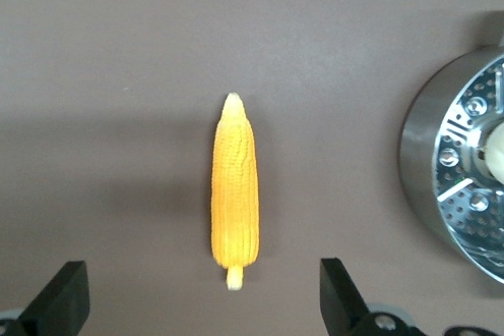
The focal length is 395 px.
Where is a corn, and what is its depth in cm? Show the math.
Position in the image: (235, 182)
Edge pixels: (235, 93), (235, 290)
Span in the image = 290 − 93 = 197 px
Actual span ≈ 20.0 cm
Distance = focal length × actual span / span in the image = 395 × 20.0 / 197 = 40.1 cm
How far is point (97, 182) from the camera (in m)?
0.42
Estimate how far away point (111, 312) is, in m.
0.44
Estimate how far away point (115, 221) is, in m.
0.43
